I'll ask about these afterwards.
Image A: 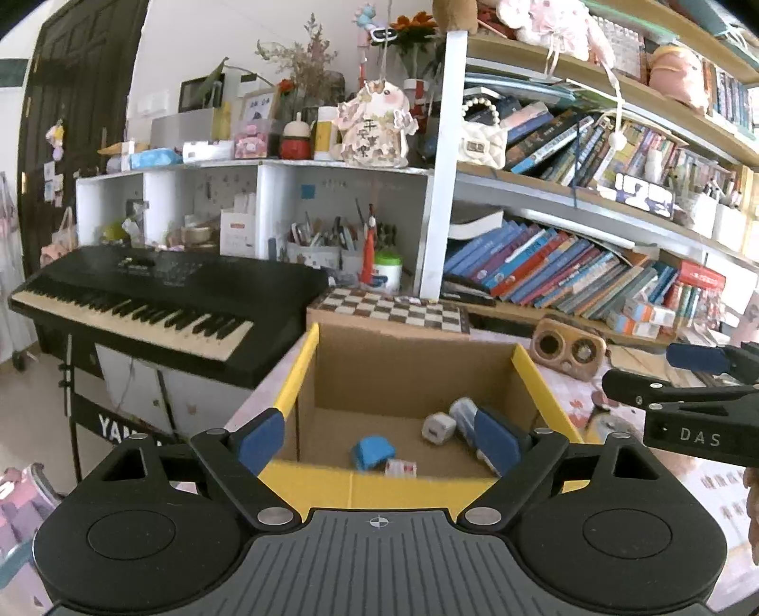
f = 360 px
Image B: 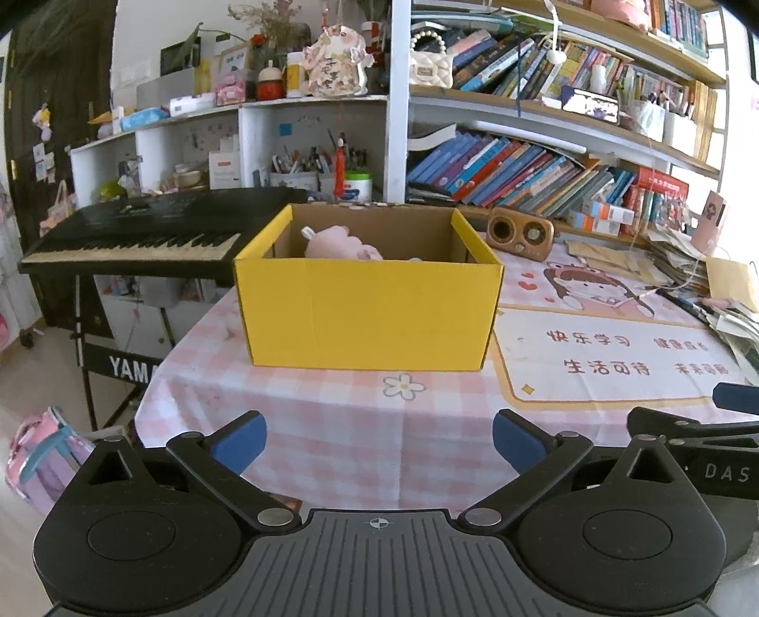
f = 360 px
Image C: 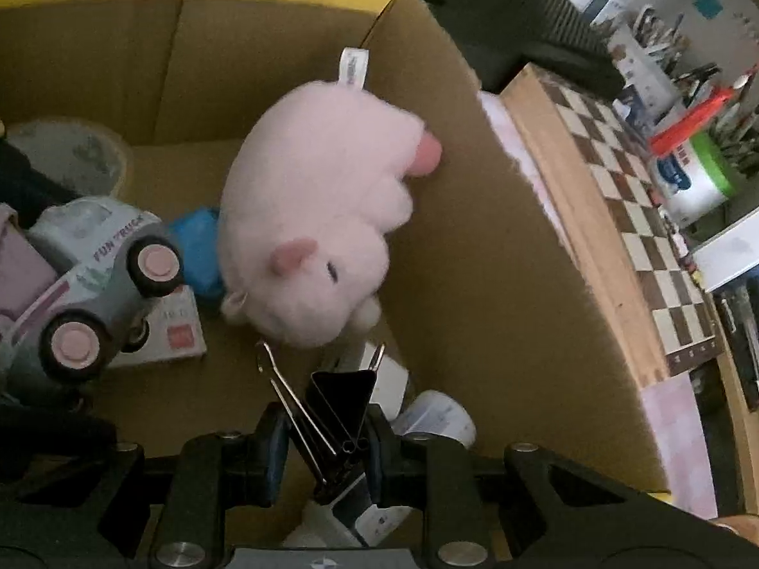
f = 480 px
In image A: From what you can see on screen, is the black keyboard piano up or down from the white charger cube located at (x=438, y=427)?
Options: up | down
up
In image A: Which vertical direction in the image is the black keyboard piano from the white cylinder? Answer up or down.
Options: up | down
up
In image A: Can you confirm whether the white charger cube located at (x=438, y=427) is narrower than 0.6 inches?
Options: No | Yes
No
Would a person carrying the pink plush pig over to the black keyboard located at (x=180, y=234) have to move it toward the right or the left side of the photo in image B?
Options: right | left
left
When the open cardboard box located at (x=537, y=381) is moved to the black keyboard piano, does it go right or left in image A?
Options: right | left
left
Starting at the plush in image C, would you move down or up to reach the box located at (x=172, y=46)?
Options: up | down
up
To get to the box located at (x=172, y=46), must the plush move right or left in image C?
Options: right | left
left
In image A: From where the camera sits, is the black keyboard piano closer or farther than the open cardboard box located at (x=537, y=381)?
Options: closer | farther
farther
